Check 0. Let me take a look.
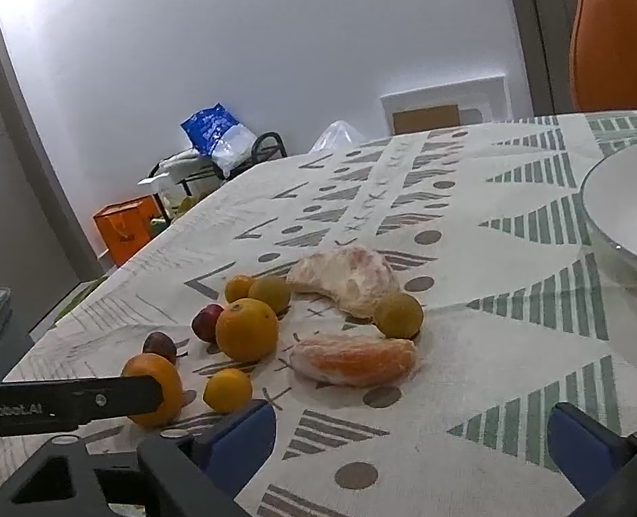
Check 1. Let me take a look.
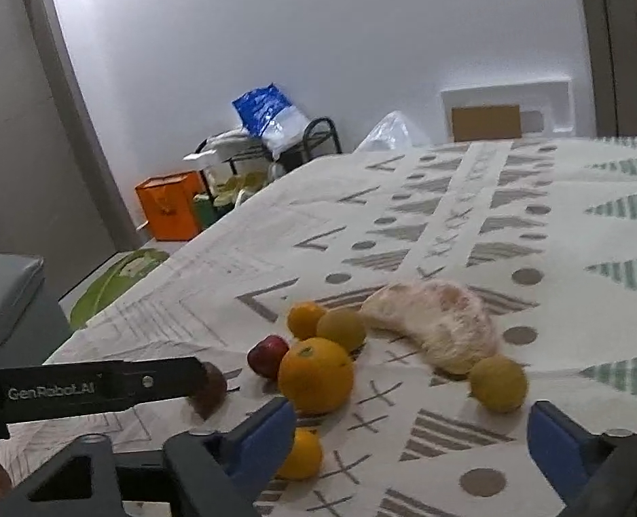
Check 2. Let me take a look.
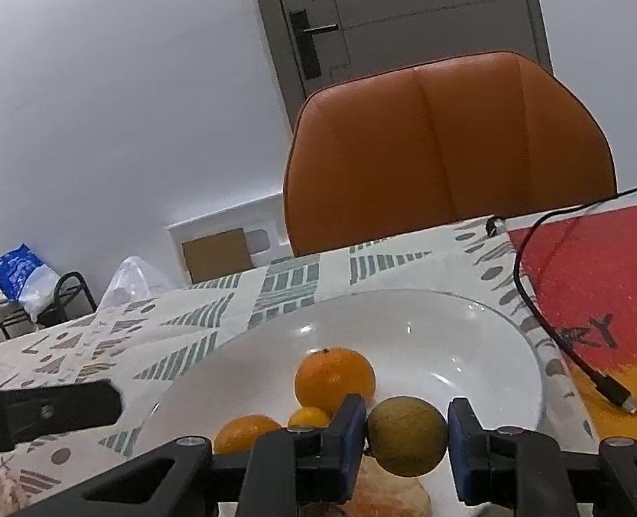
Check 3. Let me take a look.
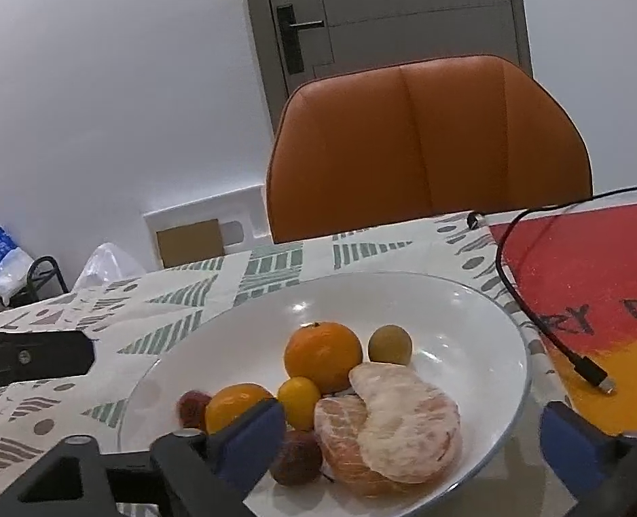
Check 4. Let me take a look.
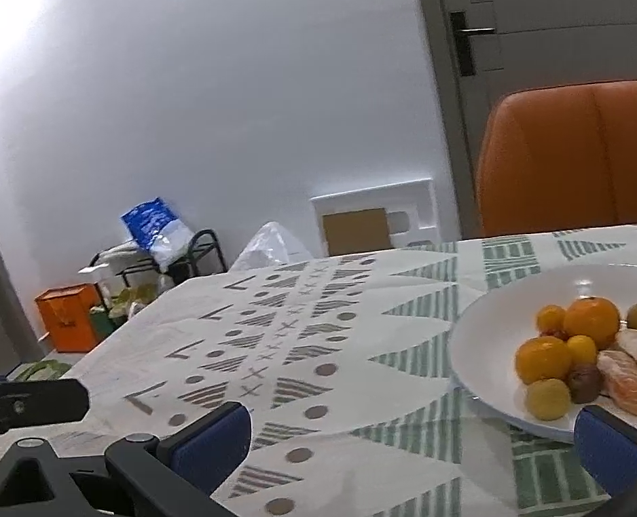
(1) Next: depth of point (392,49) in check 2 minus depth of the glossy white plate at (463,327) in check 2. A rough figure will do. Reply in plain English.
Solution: Compared with the glossy white plate at (463,327) in check 2, point (392,49) in check 2 is farther from the lens by 4 ft.
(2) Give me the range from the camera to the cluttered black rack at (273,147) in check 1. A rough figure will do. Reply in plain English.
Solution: Looking through the camera, the cluttered black rack at (273,147) in check 1 is about 6 ft away.
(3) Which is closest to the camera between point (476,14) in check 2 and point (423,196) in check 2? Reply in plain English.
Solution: Depth-wise, of point (476,14) in check 2 and point (423,196) in check 2, the nearer is point (423,196) in check 2.
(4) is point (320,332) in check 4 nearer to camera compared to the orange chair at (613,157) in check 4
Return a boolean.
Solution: true
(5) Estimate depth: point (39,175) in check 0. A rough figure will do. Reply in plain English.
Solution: The z-distance from the camera to point (39,175) in check 0 is 8 ft.
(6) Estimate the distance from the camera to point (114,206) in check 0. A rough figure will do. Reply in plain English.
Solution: By my estimate, point (114,206) in check 0 is 9 ft from the camera.
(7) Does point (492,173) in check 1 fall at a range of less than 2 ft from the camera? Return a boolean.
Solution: true
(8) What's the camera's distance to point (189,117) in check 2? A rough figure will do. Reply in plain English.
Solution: Looking through the camera, point (189,117) in check 2 is about 6 ft away.
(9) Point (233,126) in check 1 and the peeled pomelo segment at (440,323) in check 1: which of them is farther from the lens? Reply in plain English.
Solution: Of point (233,126) in check 1 and the peeled pomelo segment at (440,323) in check 1, the one farther from the camera is point (233,126) in check 1.
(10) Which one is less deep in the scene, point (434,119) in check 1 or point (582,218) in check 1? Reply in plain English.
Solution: In the depth comparison of point (434,119) in check 1 and point (582,218) in check 1, the closer one is point (582,218) in check 1.
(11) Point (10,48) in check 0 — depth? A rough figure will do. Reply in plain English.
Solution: Point (10,48) in check 0 sits 7 ft from the camera.
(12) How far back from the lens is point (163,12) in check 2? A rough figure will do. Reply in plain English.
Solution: Point (163,12) in check 2 lies at roughly 5 ft from the camera.
